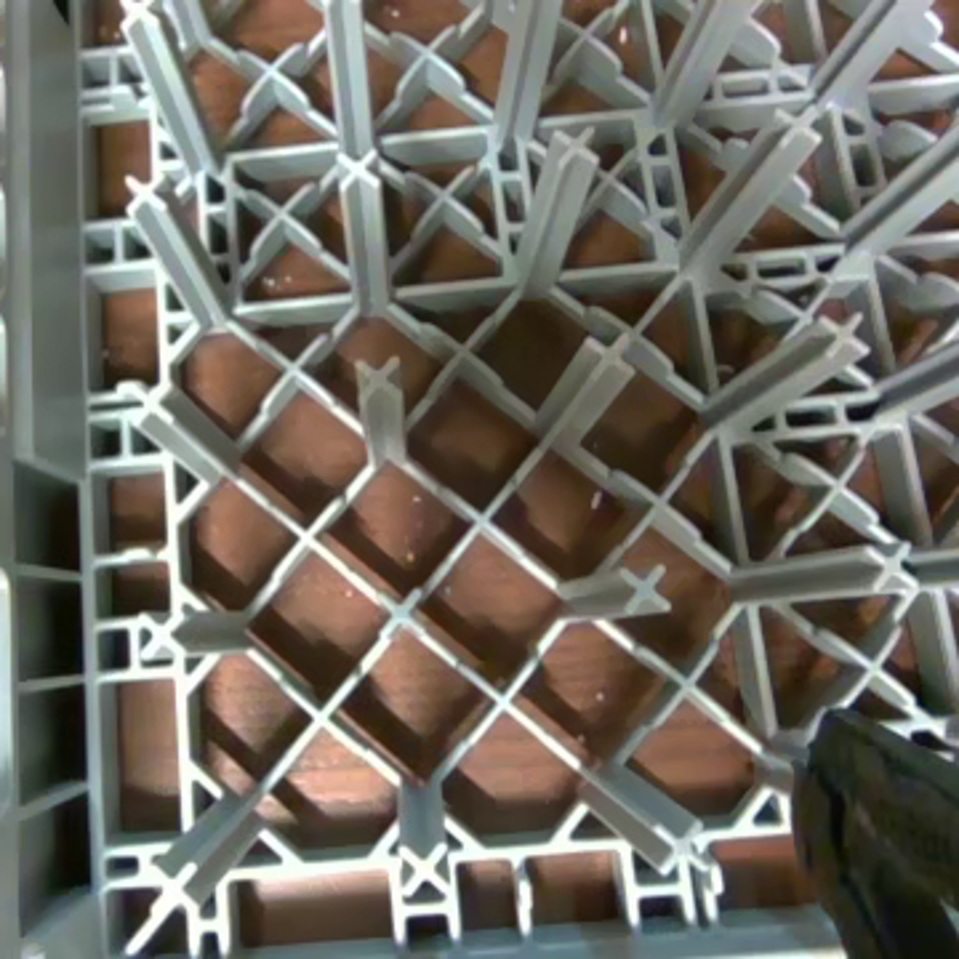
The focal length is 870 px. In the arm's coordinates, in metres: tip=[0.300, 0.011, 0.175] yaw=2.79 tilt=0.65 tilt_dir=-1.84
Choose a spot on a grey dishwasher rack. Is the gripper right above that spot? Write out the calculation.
Grey dishwasher rack: at (384, 422)
Spot straight below the gripper: (394, 712)
Offset right in the picture ≈ -0.001 m
Offset up in the picture ≈ 0.074 m
Picture right, in the arm's axes = (cos(yaw), sin(yaw)) = (cos(2.79), sin(2.79)) = (-0.939, 0.344)
Picture up, in the arm's axes = (-sin(yaw), cos(yaw)) = (-0.344, -0.939)
Move = offset right * picture right + offset up * picture up = -0.001 * (-0.939, 0.344) + 0.074 * (-0.344, -0.939) = (-0.025, -0.070) m
Target = tip + move = (0.300, 0.011) + (-0.025, -0.070) = (0.275, -0.059) m
Distance to move = sqrt((-0.025)^2 + (-0.070)^2) = 0.074 m
Lined up (within 0.02 m)? 0.074 >= 0.02, so no
